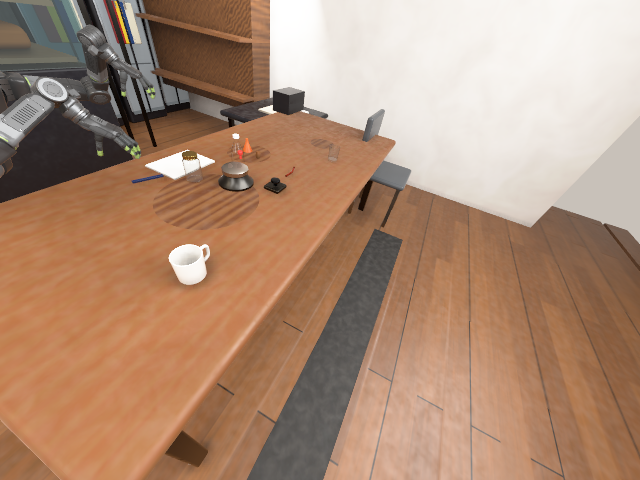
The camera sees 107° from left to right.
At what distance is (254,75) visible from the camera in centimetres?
276.5

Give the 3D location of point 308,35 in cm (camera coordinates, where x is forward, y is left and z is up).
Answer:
(262.9, 12.7, 226.5)

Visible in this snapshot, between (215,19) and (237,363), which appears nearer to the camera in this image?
(237,363)

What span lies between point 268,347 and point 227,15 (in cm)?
326.3

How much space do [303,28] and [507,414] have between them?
372.1 cm

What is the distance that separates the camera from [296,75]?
2921mm

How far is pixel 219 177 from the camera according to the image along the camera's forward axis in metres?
1.220

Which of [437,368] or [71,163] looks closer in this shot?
[437,368]

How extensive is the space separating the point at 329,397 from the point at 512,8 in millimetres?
3141

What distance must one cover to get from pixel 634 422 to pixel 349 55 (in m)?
3.575

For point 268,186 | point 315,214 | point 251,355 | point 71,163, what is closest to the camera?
point 315,214

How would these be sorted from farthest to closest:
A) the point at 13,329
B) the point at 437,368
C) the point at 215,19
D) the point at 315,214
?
the point at 215,19 → the point at 437,368 → the point at 315,214 → the point at 13,329

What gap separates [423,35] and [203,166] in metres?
2.408

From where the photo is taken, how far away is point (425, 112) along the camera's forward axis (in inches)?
100.88

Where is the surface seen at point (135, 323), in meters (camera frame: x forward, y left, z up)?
(0.638, 0.495, -0.224)

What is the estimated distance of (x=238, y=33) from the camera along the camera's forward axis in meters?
2.556

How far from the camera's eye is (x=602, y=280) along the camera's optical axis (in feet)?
7.324

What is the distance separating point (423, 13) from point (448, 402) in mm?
3058

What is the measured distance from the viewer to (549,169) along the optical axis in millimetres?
2382

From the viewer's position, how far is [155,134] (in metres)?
3.064

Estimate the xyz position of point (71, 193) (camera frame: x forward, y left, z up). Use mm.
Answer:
(971, 1016, 190)

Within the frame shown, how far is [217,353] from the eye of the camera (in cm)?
61.4
